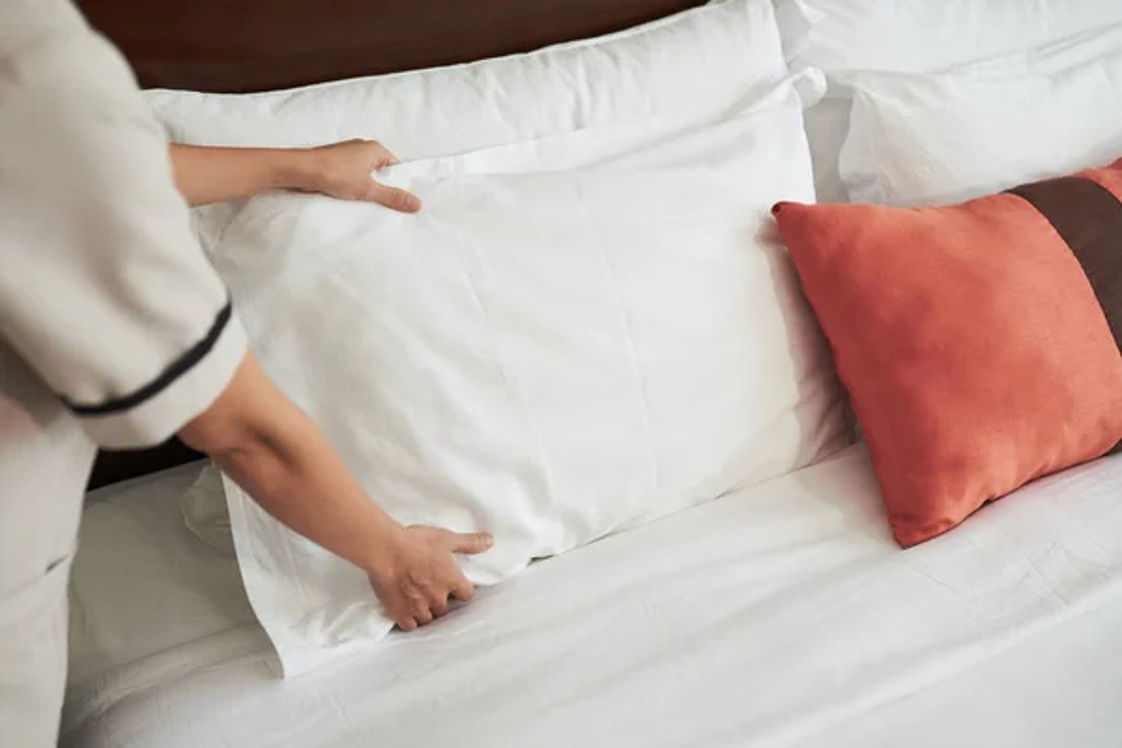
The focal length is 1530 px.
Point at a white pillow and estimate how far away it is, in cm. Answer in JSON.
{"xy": [533, 348], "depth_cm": 154.9}
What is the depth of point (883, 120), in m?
1.828
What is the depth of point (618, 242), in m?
1.595
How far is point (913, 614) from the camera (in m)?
1.529
